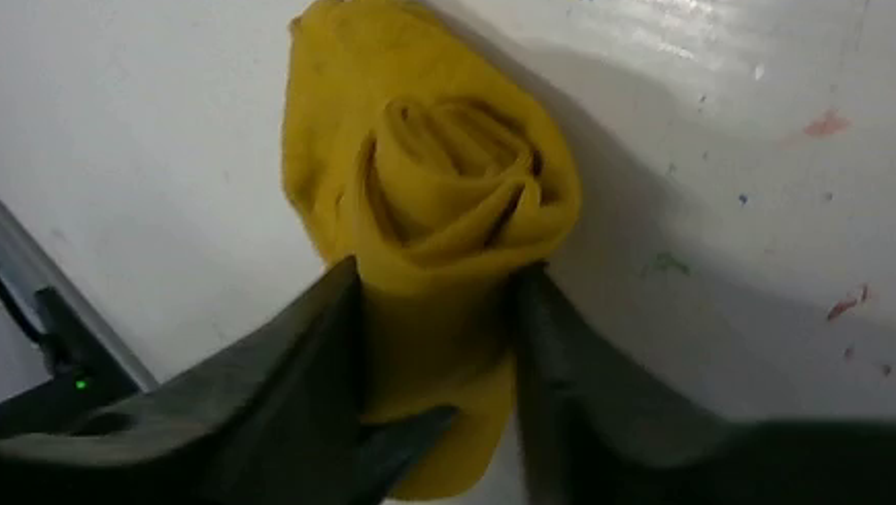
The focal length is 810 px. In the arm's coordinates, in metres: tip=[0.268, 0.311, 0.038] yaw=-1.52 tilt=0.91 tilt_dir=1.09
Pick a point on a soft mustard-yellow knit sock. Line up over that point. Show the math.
Soft mustard-yellow knit sock: at (425, 172)
Spot straight below the gripper: (438, 279)
Gap right in the image ~ 0.001 m
Gap up in the image ~ 0.023 m
Image right, in the arm's axes = (cos(yaw), sin(yaw)) = (cos(-1.52), sin(-1.52)) = (0.051, -0.999)
Image up, in the arm's axes = (-sin(yaw), cos(yaw)) = (0.999, 0.051)
Move = gap right * image right + gap up * image up = 0.001 * (0.051, -0.999) + 0.023 * (0.999, 0.051) = (0.023, 0.000) m
New position = tip + move = (0.268, 0.311) + (0.023, 0.000) = (0.291, 0.311) m
Distance to move = sqrt(0.023**2 + 0.000**2) = 0.023 m
Lined up already (within 0.02 m)? 0.023 >= 0.02, so no
